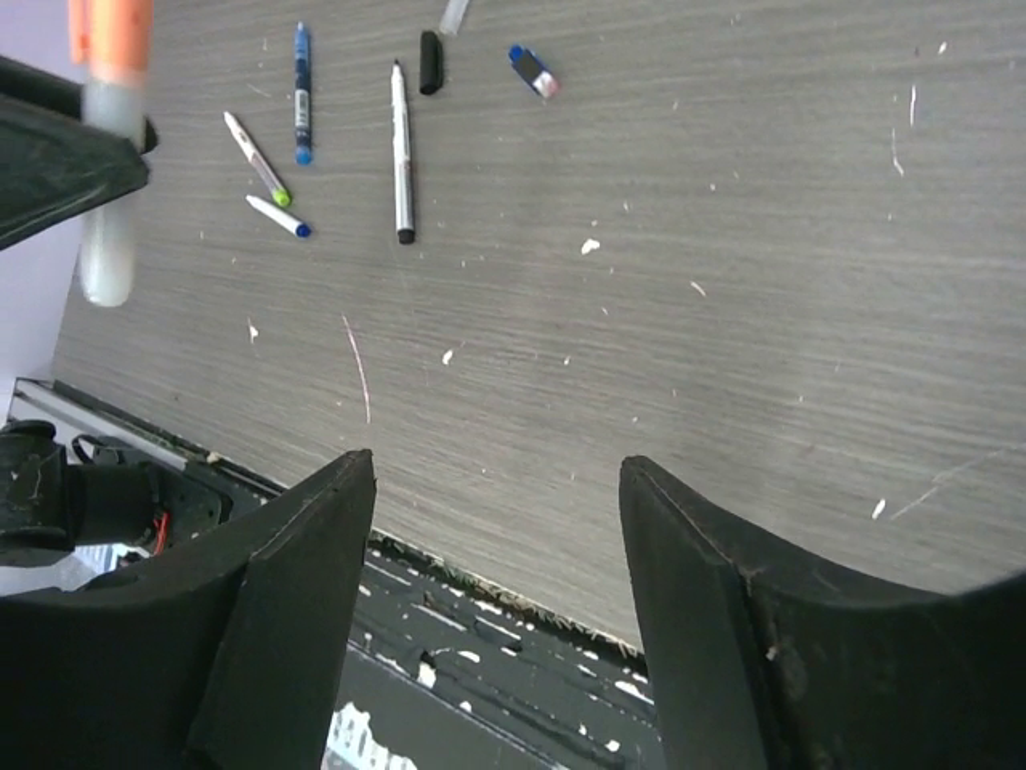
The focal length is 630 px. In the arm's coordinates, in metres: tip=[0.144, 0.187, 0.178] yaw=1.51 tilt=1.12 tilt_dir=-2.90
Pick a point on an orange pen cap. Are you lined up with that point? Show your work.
Orange pen cap: at (108, 28)
Spot straight below the gripper: (697, 479)
Offset right in the picture ≈ -0.084 m
Offset up in the picture ≈ 0.115 m
Picture right, in the arm's axes = (cos(yaw), sin(yaw)) = (cos(1.51), sin(1.51)) = (0.061, 0.998)
Picture up, in the arm's axes = (-sin(yaw), cos(yaw)) = (-0.998, 0.061)
Move = offset right × picture right + offset up × picture up = -0.084 × (0.061, 0.998) + 0.115 × (-0.998, 0.061) = (-0.120, -0.077) m
Goal = tip + move = (0.144, 0.187) + (-0.120, -0.077) = (0.024, 0.110) m
Length of the move = √((-0.120)² + (-0.077)²) = 0.143 m
Lined up (within 0.02 m)? 0.143 ≥ 0.02, so no
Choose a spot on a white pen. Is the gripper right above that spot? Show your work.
White pen: at (401, 116)
Spot straight below the gripper: (697, 479)
Offset right in the picture ≈ -0.177 m
Offset up in the picture ≈ 0.240 m
Picture right, in the arm's axes = (cos(yaw), sin(yaw)) = (cos(1.51), sin(1.51)) = (0.061, 0.998)
Picture up, in the arm's axes = (-sin(yaw), cos(yaw)) = (-0.998, 0.061)
Move = offset right × picture right + offset up × picture up = -0.177 × (0.061, 0.998) + 0.240 × (-0.998, 0.061) = (-0.250, -0.162) m
Goal = tip + move = (0.144, 0.187) + (-0.250, -0.162) = (-0.106, 0.025) m
Length of the move = √((-0.250)² + (-0.162)²) = 0.298 m
Lined up (within 0.02 m)? 0.298 ≥ 0.02, so no
